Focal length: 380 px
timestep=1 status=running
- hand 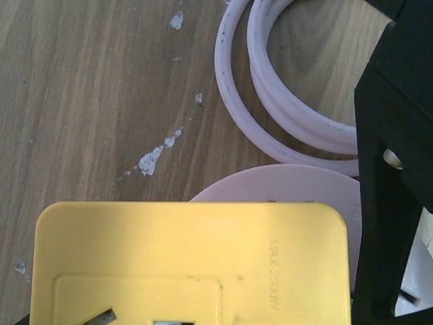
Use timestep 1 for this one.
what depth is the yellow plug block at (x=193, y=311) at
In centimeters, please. 6.7 cm
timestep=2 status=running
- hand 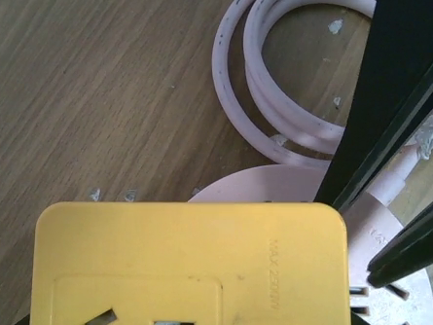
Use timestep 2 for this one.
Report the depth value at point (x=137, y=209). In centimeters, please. 7.1 cm
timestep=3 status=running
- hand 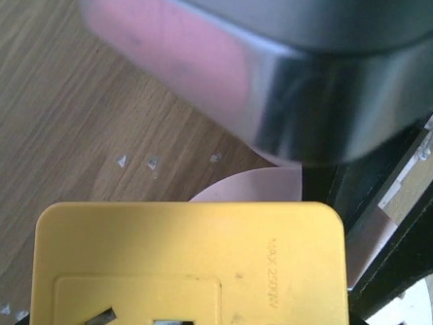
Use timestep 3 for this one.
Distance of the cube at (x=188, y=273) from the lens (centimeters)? 6.9 cm
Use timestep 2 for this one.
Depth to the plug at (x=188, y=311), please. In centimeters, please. 6.7 cm
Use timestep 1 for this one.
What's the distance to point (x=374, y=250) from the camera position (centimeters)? 10.7 cm
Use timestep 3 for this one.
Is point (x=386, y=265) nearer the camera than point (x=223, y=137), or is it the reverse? point (x=386, y=265)
